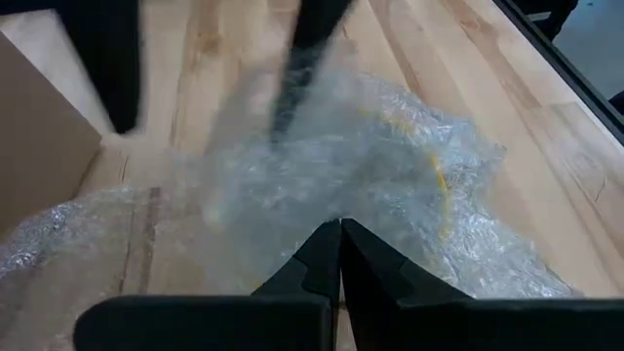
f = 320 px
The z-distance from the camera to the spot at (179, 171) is 10.7 inches.
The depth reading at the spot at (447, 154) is 11.0 inches.
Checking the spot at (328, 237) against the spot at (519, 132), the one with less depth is the spot at (328, 237).
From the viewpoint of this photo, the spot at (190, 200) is 10.1 inches away.
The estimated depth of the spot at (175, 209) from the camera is 9.9 inches.
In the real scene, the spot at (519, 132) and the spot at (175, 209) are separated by 12.2 inches, point to point.
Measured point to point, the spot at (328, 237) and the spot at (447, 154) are 8.9 inches apart.
